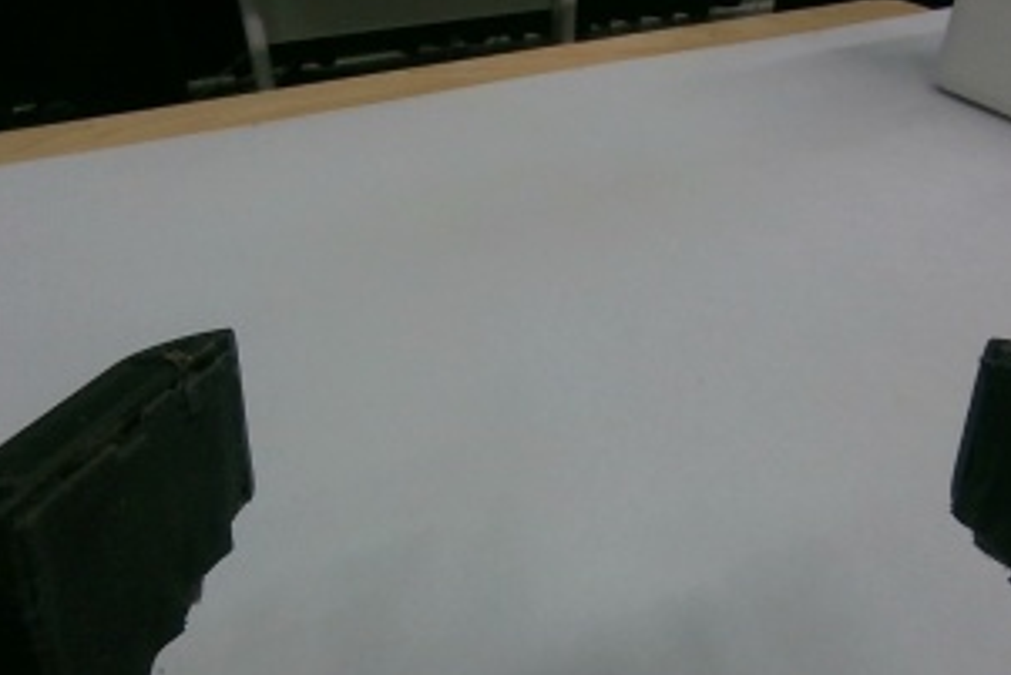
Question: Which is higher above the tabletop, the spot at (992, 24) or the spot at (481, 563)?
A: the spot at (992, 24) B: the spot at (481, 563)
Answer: A

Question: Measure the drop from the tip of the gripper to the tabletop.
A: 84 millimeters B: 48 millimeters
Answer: A

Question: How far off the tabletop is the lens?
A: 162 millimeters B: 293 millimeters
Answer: A

